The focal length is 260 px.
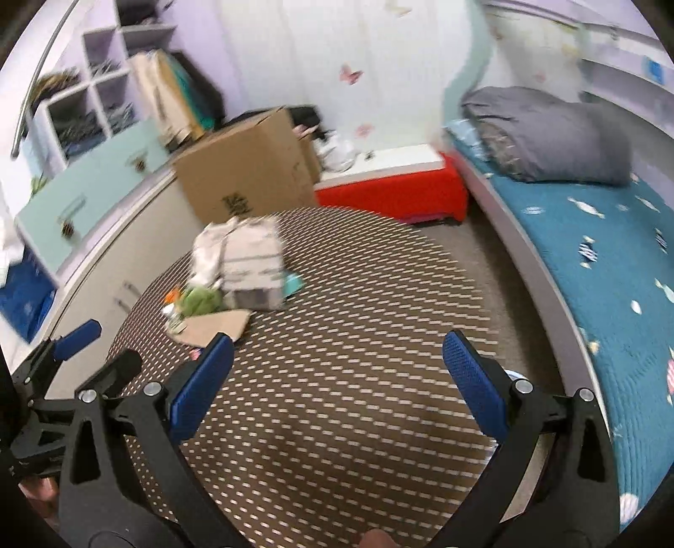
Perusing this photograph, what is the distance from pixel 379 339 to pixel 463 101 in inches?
58.72

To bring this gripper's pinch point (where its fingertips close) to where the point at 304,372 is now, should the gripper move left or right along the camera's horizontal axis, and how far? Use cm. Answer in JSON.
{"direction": "left", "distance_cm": 3.4}

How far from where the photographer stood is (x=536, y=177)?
78.6 centimetres

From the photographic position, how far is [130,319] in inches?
13.92

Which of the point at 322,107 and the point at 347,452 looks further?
the point at 322,107

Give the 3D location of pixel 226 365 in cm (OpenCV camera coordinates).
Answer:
(-4.8, 4.5, 9.8)

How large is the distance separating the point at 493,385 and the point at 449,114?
5.260ft

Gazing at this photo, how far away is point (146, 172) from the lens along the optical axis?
2.666ft

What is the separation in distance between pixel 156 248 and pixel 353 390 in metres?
0.914

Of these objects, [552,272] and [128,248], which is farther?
[128,248]

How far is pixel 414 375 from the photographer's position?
0.661ft

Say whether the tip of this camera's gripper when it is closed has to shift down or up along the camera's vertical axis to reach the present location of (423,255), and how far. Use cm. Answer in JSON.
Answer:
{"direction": "up", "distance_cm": 4.3}

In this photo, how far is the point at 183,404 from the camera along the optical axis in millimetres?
63

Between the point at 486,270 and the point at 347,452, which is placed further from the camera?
the point at 486,270

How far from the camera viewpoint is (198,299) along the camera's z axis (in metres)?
0.275

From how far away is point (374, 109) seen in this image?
1313 mm

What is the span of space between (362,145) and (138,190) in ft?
4.069

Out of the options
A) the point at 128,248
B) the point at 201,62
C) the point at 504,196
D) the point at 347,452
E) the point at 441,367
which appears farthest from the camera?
the point at 201,62

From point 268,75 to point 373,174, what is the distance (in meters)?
0.852

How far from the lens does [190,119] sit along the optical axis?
3.022 ft

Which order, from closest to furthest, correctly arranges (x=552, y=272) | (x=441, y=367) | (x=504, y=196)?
(x=441, y=367)
(x=552, y=272)
(x=504, y=196)

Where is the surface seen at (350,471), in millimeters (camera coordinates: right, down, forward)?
(9, 163, 151)

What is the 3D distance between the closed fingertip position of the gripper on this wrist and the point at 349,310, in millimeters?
145

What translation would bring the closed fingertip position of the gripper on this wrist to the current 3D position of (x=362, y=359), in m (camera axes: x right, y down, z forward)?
(0.020, 0.055, 0.097)

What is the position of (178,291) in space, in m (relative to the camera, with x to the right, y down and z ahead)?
(-0.259, 0.051, 0.360)

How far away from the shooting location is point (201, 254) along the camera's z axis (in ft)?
1.033
